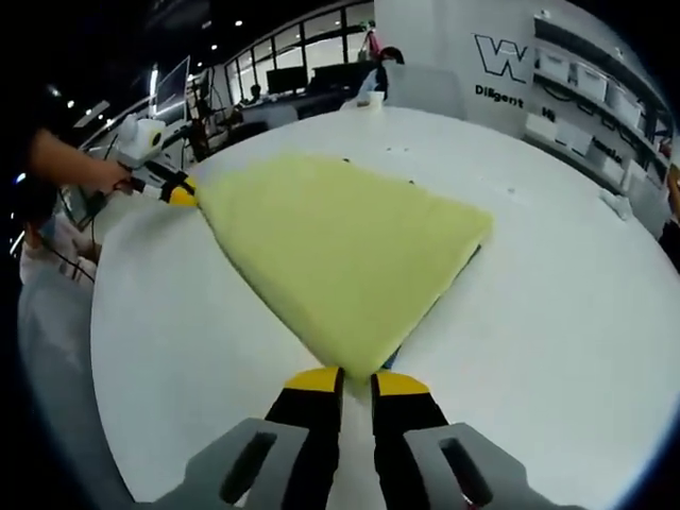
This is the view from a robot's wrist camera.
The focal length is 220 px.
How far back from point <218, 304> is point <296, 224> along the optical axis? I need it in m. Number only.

0.043

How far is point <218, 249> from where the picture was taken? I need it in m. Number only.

0.211

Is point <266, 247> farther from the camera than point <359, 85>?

no

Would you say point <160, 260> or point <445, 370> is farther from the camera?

point <160, 260>

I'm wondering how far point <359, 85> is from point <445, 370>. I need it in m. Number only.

2.450

